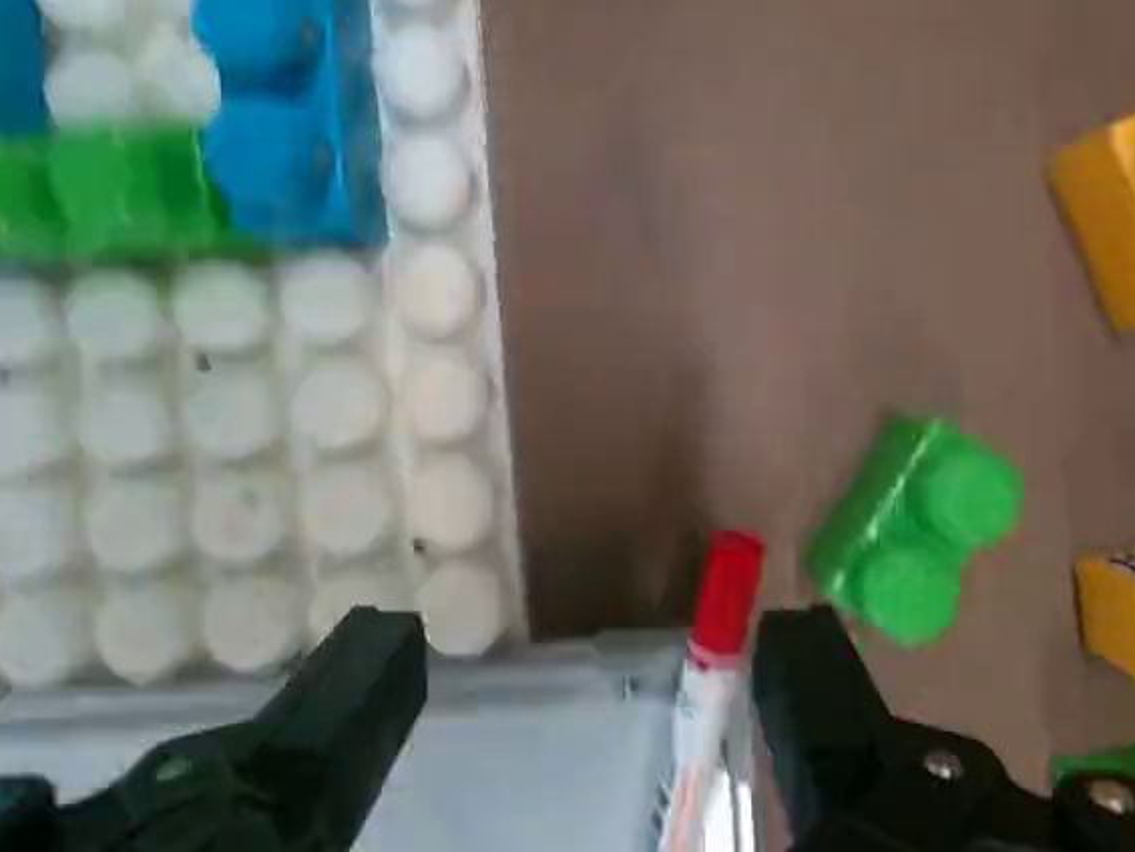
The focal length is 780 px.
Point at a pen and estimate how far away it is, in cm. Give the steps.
Location: (722, 603)
Opposite edges: (677, 685), (732, 698)
Size in the image = sqrt((732 - 677)**2 + (698 - 685)**2) = 57 px
Physical size ~ 1.6 cm
Depth = focal length * physical size / size in the image = 780 * 1.6 / 57 = 21.9 cm
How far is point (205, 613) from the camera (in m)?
0.226
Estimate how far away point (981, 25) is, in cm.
26.1
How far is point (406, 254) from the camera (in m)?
0.228
